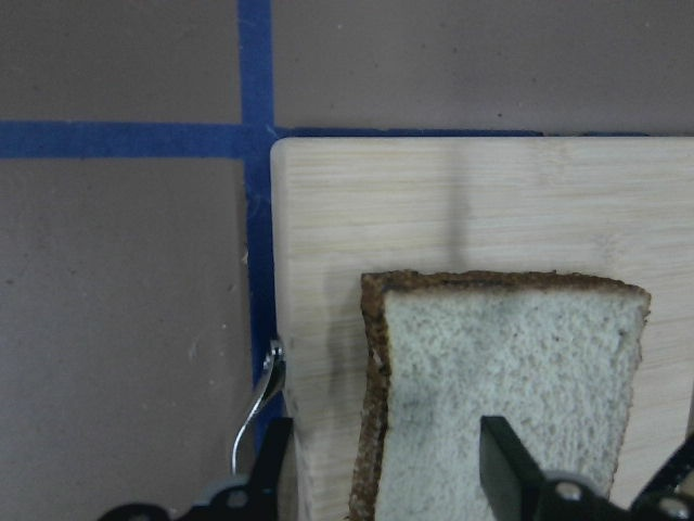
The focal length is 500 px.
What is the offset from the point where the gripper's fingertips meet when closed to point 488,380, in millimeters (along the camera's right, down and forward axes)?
(33, -19, 2)

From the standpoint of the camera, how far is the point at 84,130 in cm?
14.1

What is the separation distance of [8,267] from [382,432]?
4.65 inches

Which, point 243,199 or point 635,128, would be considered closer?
point 243,199

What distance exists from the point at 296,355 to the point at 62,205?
0.081 metres

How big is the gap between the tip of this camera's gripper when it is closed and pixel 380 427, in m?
0.009

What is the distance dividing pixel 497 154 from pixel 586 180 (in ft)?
0.128

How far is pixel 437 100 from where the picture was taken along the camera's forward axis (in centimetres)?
17.3

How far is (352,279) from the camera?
0.159 m

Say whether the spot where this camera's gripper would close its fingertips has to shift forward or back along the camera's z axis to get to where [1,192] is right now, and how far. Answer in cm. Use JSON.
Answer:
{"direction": "back", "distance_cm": 2.3}

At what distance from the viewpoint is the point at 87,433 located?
15.6 centimetres

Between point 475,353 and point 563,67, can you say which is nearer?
point 475,353

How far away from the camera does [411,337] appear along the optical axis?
5.92 inches

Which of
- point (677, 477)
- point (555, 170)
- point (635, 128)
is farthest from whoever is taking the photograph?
point (635, 128)

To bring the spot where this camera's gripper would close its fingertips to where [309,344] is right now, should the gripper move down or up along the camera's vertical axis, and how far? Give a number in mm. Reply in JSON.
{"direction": "up", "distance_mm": 31}

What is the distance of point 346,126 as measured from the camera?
165 millimetres

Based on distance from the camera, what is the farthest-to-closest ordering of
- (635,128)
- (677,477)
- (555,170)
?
(635,128)
(555,170)
(677,477)

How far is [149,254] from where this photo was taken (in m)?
0.152

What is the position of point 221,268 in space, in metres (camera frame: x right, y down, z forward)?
(-0.040, 0.003, 0.160)

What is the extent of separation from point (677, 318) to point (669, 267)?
2.3 cm

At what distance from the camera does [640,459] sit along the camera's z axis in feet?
0.707

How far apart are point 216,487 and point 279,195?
101mm

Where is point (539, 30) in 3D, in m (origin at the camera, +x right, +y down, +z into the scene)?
(0.068, -0.083, 0.181)

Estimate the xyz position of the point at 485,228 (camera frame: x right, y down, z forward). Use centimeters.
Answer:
(4.6, -1.1, 17.2)

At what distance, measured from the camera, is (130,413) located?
0.521 ft

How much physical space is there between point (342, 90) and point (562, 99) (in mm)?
87

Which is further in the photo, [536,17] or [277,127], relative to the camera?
[536,17]
